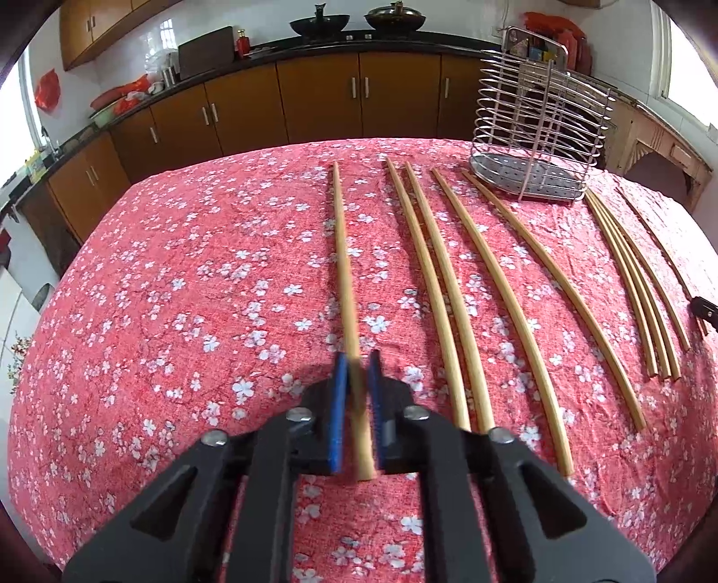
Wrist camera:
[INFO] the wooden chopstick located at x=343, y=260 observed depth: 169 mm
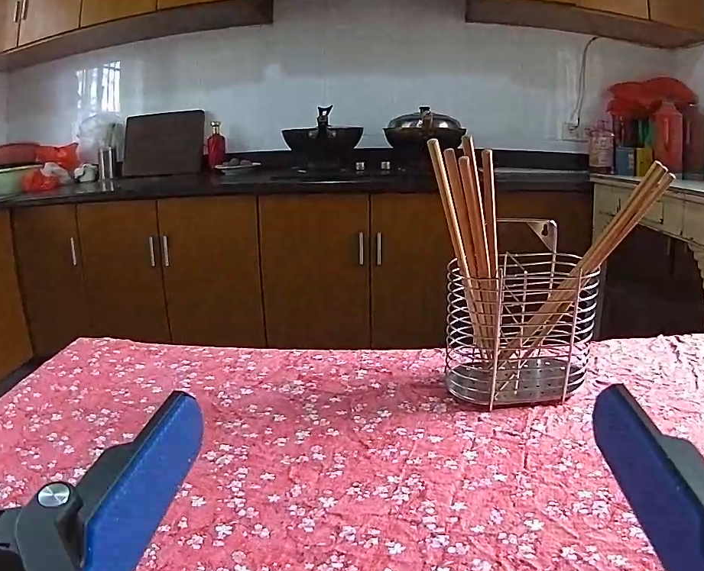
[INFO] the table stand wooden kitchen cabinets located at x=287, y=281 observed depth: 1623 mm
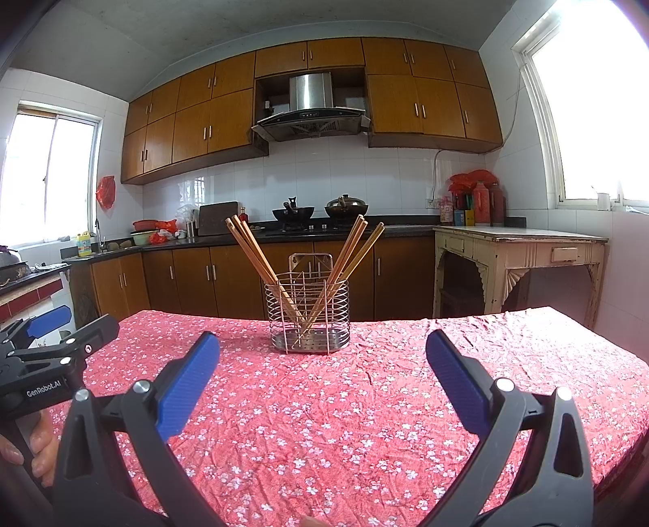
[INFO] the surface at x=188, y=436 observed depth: 211 mm
